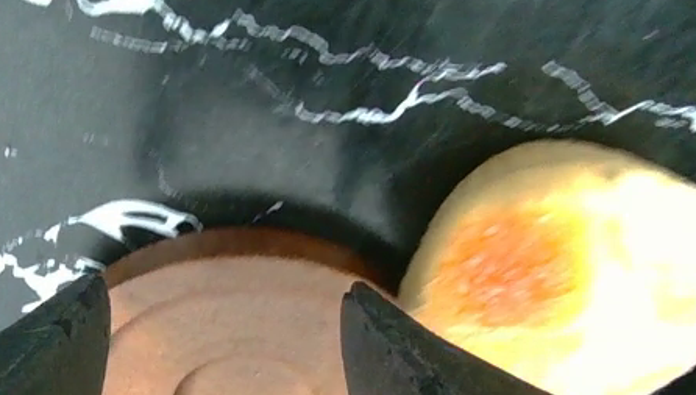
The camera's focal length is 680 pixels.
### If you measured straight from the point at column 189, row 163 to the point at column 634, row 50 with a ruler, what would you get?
Around 9.4 cm.

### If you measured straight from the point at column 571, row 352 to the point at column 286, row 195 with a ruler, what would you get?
Around 6.8 cm.

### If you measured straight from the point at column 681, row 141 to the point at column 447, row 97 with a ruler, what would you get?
Around 5.1 cm.

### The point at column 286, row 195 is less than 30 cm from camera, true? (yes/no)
Yes.

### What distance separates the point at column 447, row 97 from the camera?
Around 14.6 cm.

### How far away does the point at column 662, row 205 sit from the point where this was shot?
Around 13.3 cm.

